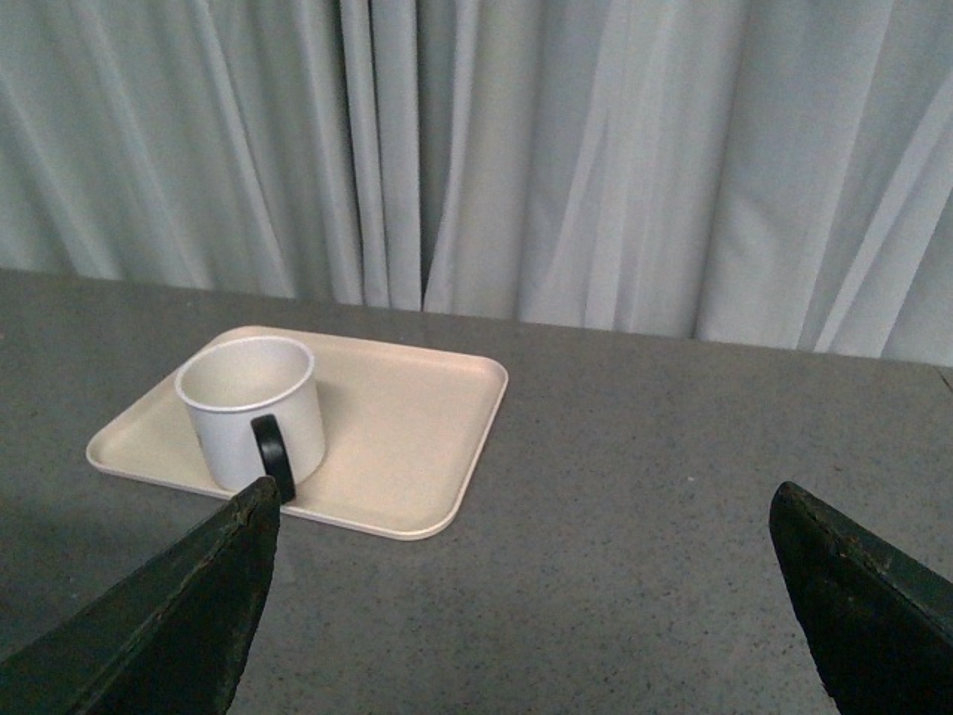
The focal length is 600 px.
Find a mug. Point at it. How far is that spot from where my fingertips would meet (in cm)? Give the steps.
Where the fingertips would meet: at (523, 498), depth ≈ 10.0 cm
Mug: at (246, 391), depth ≈ 45.1 cm
Ahead = object depth - fingertip depth = 45.1 - 10.0 = 35.1 cm
Right of the fingertips ≈ -18.3 cm
Down from the fingertips ≈ -0.3 cm
Straight-line distance = sqrt(ahead^2 + right^2 + down^2) = sqrt(35.1^2 + (-18.3)^2 + (-0.3)^2) = 39.6 cm
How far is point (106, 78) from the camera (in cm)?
60.1
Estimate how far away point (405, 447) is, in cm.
47.0
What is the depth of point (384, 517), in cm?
40.8
